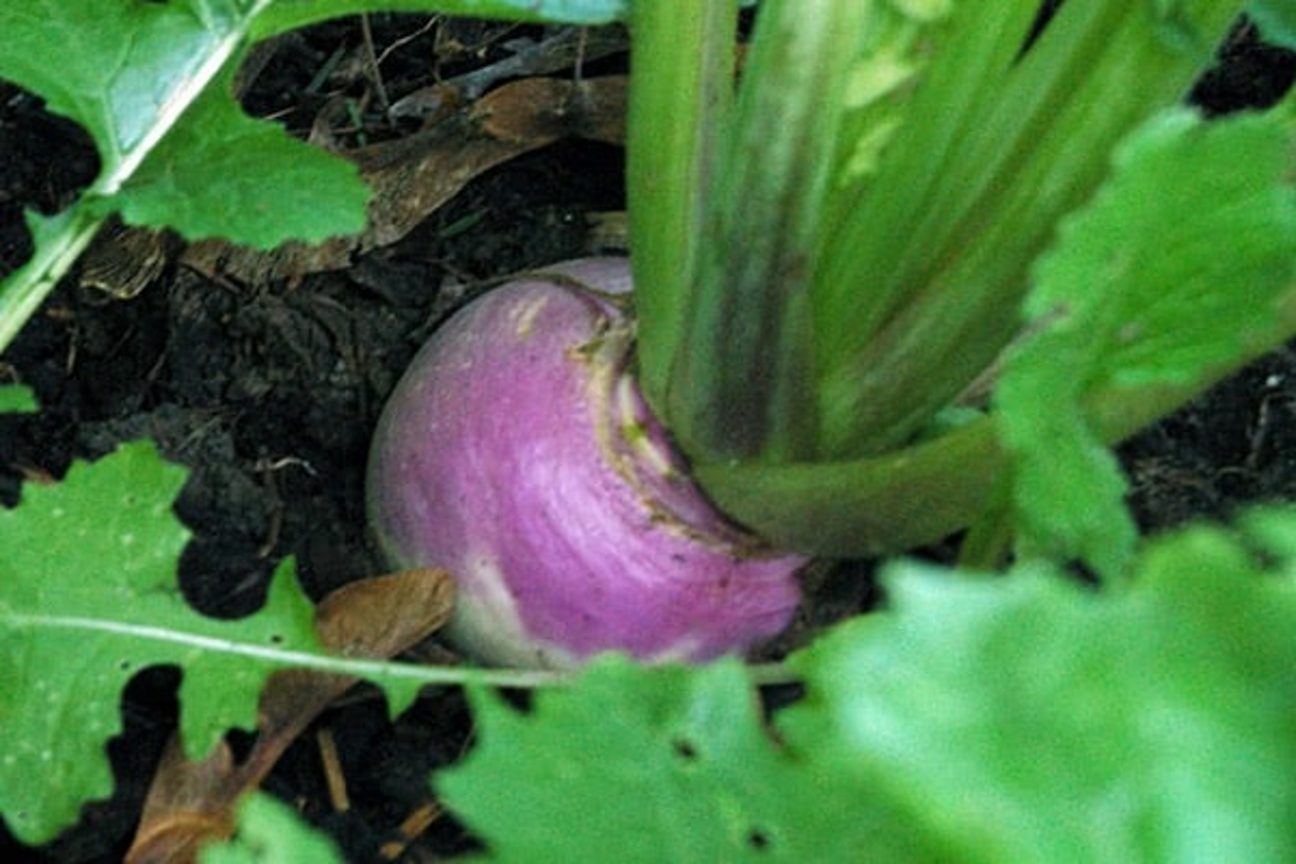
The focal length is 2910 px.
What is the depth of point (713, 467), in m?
0.53
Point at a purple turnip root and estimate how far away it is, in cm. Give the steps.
Pixel: (562, 489)
Edges: (437, 333), (700, 657)
Apparent size = sqrt((700 - 437)^2 + (657 - 333)^2) = 417 px
Physical size ≈ 7.8 cm
Depth = focal length * physical size / apparent size = 2910 * 7.8 / 417 = 54.4 cm
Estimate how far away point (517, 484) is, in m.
0.54
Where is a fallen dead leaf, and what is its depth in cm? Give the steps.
Pixel: (435, 171)
Edges: (210, 275), (625, 81)
Apparent size = sqrt((625 - 210)^2 + (275 - 81)^2) = 458 px
Physical size ≈ 9.6 cm
Depth = focal length * physical size / apparent size = 2910 * 9.6 / 458 = 61.0 cm
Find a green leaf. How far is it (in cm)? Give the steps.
Pixel: (1143, 309)
Edges: (1022, 534), (1251, 115)
Apparent size = sqrt((1251 - 1022)^2 + (534 - 115)^2) = 477 px
Physical size ≈ 6.8 cm
Depth = focal length * physical size / apparent size = 2910 * 6.8 / 477 = 41.5 cm
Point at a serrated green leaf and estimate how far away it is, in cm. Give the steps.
Pixel: (243, 182)
Edges: (141, 169), (368, 197)
Apparent size = sqrt((368 - 141)^2 + (197 - 169)^2) = 229 px
Physical size ≈ 3.9 cm
Depth = focal length * physical size / apparent size = 2910 * 3.9 / 229 = 49.6 cm
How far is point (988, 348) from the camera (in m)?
0.50
